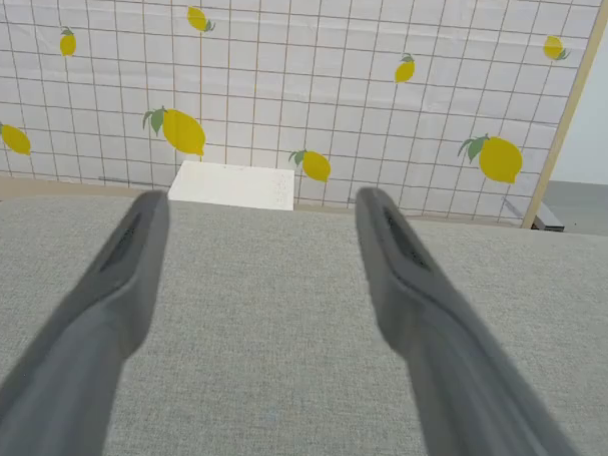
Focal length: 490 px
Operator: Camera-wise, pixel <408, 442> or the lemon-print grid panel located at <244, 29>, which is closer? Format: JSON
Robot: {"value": "pixel <408, 442>"}
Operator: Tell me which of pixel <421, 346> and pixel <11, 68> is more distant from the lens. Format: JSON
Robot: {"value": "pixel <11, 68>"}
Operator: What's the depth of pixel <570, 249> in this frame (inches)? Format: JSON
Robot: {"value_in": 17.0}
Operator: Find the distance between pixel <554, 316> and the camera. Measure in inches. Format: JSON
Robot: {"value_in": 13.6}
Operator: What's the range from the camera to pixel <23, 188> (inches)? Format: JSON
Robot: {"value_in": 38.0}
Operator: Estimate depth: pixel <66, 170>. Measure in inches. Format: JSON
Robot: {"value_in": 37.2}
